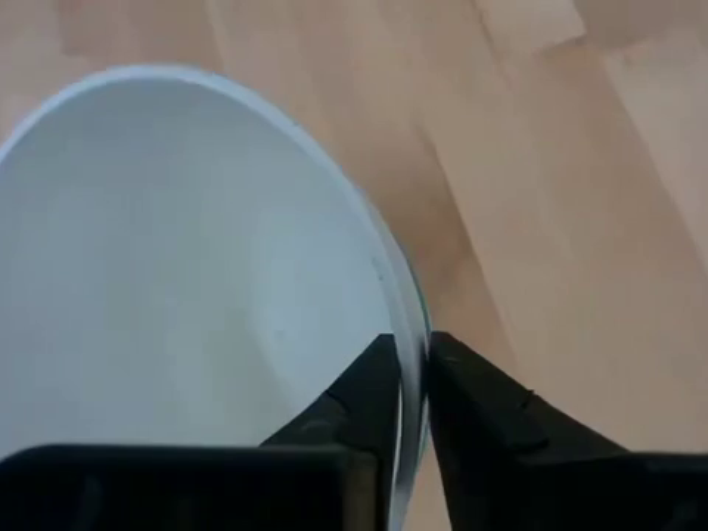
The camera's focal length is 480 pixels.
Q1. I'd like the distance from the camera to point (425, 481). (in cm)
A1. 20.8 centimeters

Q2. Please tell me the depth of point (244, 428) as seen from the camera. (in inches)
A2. 6.2 inches

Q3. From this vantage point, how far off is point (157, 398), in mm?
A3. 155 millimeters

